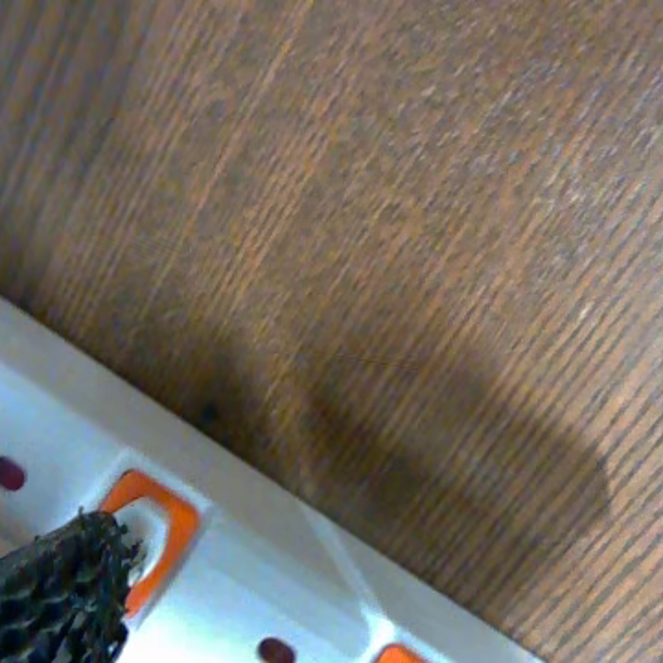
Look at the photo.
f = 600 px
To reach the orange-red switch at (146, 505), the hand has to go left.
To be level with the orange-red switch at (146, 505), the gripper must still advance 8 millimetres.
